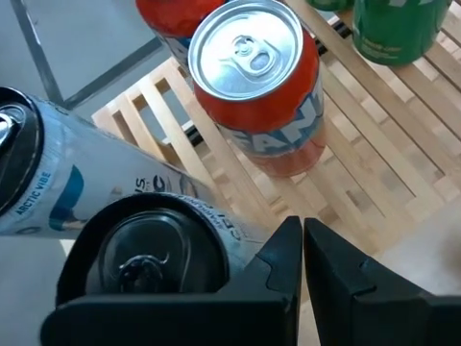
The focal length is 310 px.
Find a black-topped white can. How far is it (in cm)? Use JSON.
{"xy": [50, 168], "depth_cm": 11.0}
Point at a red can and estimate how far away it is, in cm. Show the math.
Position in the image: (254, 61)
Endpoints: (196, 96), (321, 81)
Size in the image = sqrt((321 - 196)^2 + (96 - 81)^2) = 126 px
Real size: about 6.0 cm
Distance = focal length * real size / size in the image = 310 * 6.0 / 126 = 14.8 cm
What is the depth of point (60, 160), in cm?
11.3
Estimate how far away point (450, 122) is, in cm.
23.3
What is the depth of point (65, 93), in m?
1.683
